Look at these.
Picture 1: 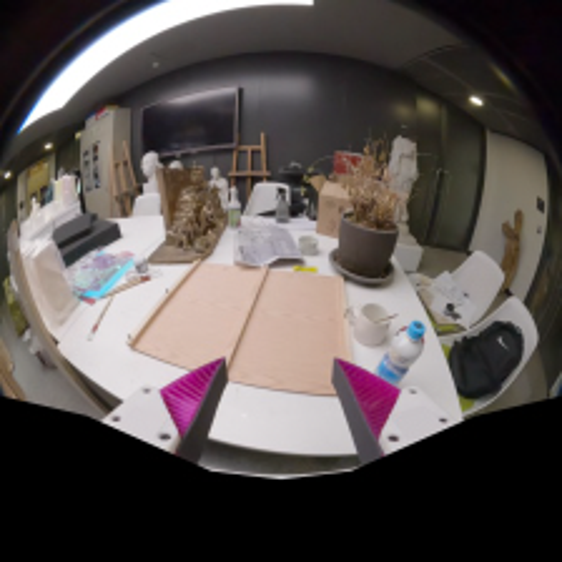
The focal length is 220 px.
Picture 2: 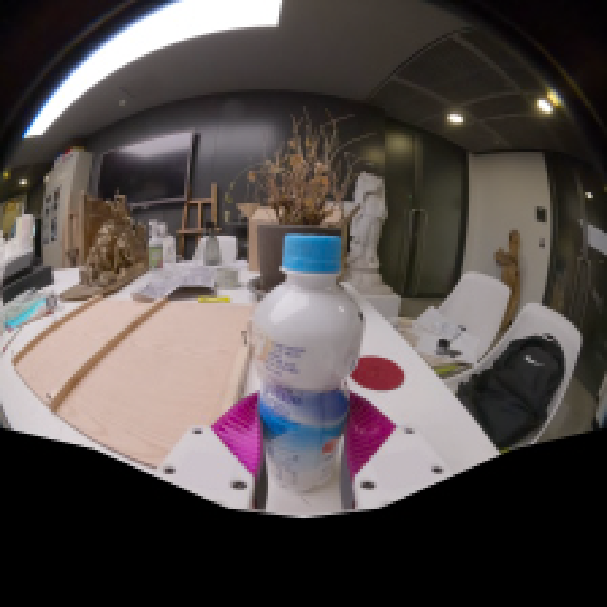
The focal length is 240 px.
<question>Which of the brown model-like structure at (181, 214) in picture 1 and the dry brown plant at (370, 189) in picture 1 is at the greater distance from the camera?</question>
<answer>the brown model-like structure</answer>
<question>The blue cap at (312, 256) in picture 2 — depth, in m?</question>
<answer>~0.10 metres</answer>
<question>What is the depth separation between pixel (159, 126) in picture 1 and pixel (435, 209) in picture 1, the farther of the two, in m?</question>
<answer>~0.69 metres</answer>
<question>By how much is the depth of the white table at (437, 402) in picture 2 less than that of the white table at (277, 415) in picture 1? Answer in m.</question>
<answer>0.10 metres</answer>
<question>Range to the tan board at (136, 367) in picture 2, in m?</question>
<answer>~0.29 metres</answer>
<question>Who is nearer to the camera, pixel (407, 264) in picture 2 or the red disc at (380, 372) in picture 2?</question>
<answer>the red disc at (380, 372) in picture 2</answer>
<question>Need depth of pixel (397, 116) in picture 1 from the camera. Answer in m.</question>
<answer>~1.92 metres</answer>
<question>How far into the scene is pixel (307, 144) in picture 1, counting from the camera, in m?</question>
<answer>~2.27 metres</answer>
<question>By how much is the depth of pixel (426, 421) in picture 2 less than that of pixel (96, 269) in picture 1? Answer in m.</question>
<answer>0.44 metres</answer>
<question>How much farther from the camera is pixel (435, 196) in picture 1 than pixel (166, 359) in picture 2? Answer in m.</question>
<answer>2.25 metres</answer>
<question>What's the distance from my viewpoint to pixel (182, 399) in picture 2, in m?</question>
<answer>~0.25 metres</answer>
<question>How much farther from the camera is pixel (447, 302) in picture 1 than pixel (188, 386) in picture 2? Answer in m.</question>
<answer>0.81 metres</answer>
